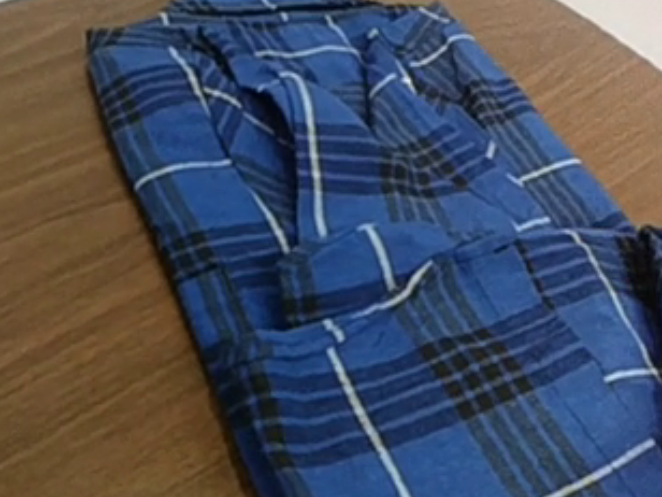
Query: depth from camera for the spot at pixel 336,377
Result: ~27.7 cm
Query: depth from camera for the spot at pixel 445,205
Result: ~37.7 cm
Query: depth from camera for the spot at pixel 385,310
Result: ~30.4 cm
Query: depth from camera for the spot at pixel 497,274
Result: ~32.4 cm
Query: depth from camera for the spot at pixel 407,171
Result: ~38.3 cm
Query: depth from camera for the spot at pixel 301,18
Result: ~49.3 cm
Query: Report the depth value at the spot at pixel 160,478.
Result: ~25.6 cm
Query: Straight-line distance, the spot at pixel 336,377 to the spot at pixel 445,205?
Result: ~13.6 cm
